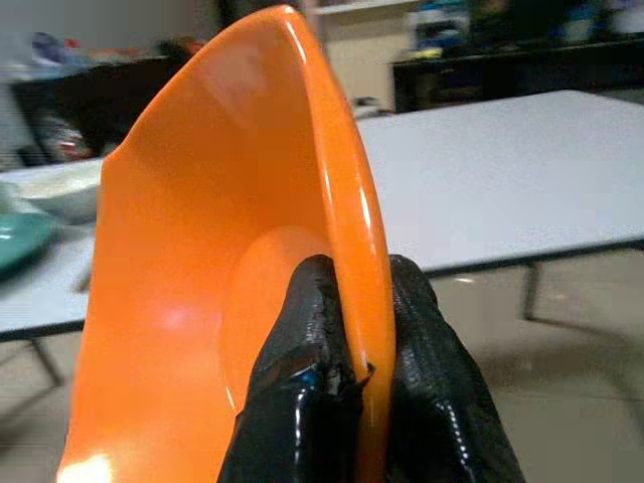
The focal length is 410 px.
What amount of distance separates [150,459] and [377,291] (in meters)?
0.150

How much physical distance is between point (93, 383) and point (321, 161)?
167 millimetres

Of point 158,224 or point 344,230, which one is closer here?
point 344,230

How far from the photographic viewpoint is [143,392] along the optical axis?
7.06 inches

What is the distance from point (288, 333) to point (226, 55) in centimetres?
8.8

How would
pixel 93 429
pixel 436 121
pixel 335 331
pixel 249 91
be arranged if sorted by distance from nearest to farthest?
pixel 335 331, pixel 249 91, pixel 93 429, pixel 436 121

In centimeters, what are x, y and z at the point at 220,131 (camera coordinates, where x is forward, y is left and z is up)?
(14.9, 3.5, 3.9)

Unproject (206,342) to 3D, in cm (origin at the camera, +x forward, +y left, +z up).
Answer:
(18.5, 5.0, -4.6)

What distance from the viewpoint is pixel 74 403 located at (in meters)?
0.179

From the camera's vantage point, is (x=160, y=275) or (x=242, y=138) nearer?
(x=242, y=138)

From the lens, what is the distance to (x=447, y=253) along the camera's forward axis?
1.349 feet

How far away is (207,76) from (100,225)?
0.101 m

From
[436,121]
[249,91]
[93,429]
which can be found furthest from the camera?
[436,121]

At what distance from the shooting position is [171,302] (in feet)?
0.630

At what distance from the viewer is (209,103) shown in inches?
5.49

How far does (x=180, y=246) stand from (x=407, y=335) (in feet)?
0.491

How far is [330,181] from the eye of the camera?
0.229 feet

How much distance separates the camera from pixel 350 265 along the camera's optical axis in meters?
0.065

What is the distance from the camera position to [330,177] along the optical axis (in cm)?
7.0

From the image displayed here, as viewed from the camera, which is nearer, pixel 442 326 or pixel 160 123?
pixel 442 326

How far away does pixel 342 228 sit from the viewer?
6.7cm

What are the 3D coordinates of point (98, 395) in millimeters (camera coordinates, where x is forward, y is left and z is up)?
(180, 96, -68)

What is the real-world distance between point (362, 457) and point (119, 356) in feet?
0.528
